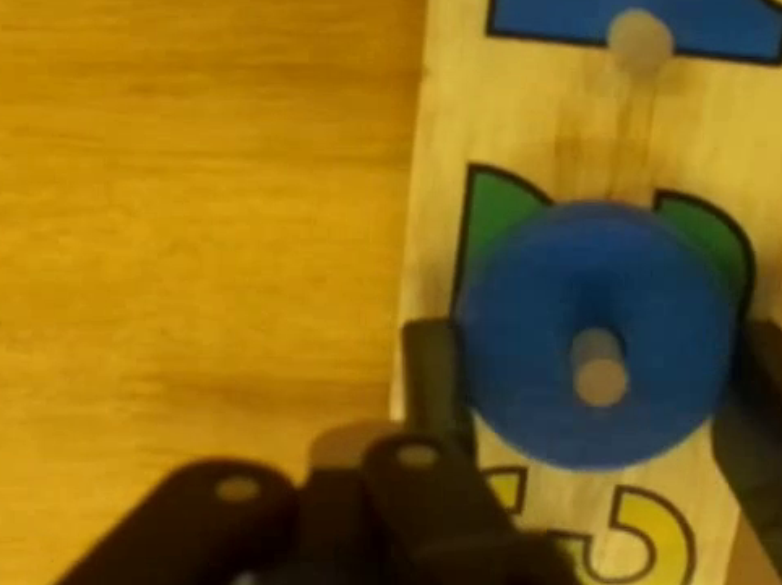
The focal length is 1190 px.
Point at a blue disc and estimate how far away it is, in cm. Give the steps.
Pixel: (589, 269)
Edge pixels: (499, 241), (689, 432)
Size in pixels = √((689 − 499)² + (432 − 241)²) = 269 px
Physical size ≈ 3.7 cm
Depth = focal length × physical size ÷ size in pixels = 1190 × 3.7 ÷ 269 = 16.4 cm
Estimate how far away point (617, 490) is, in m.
0.182
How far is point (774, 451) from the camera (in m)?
0.148
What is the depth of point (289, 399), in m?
0.191
